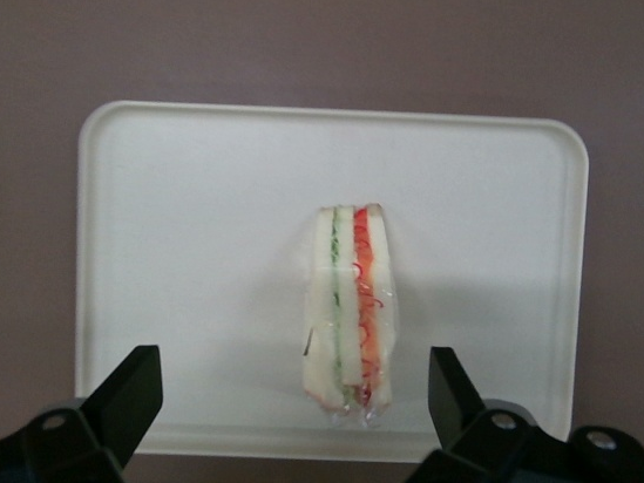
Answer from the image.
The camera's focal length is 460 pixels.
<question>Is the tray's width under 60cm? Answer yes or no.</question>
<answer>Yes.</answer>
<question>The sandwich — depth? Tell me briefly.</question>
<answer>The sandwich sits about 29cm away.</answer>
<question>Can u tell how long the tray is
Tell me briefly.</question>
<answer>Approximately 39cm.</answer>
